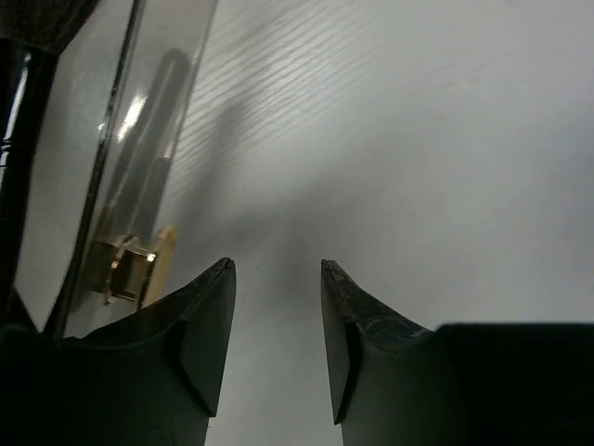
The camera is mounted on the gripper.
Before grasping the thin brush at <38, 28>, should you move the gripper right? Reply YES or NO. NO
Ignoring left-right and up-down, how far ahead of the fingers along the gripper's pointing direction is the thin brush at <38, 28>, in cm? 5.2 centimeters
